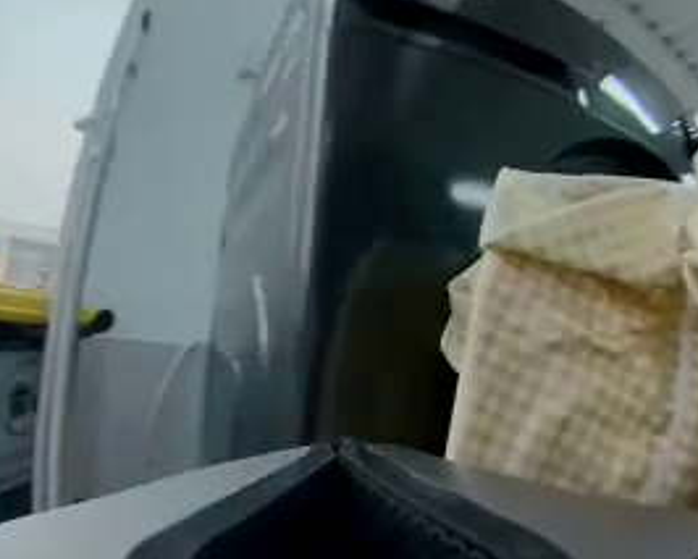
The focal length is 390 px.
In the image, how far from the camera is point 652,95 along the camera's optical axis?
1.166 feet

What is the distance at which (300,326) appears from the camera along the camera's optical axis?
184 millimetres

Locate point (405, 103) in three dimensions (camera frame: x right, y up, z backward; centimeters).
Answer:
(3.3, 9.8, -20.9)

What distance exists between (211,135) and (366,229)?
0.86 meters

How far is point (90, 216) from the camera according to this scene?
437 millimetres

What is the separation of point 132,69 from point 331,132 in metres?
0.45

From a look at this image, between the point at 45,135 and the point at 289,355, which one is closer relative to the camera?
the point at 289,355

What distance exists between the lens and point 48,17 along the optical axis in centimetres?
99.2

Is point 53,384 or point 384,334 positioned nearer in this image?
point 384,334

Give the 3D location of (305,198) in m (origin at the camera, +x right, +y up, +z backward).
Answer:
(-0.022, 0.041, -0.197)

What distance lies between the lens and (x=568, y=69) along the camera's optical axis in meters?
0.28

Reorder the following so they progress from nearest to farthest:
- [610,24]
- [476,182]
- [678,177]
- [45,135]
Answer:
[476,182] → [678,177] → [45,135] → [610,24]

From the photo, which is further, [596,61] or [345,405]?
[596,61]

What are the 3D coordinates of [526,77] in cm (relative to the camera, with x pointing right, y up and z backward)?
(12.7, 14.0, -24.8)

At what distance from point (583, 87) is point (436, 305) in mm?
237

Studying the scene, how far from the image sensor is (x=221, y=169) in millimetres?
910

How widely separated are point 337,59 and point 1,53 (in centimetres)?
148.8

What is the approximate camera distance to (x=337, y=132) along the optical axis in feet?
0.64

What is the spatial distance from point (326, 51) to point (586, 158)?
214mm

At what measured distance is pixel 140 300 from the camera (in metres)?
0.80

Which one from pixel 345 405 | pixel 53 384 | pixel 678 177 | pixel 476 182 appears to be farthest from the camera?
pixel 53 384

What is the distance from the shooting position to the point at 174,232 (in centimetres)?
84.6

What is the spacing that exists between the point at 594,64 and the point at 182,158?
85.1cm
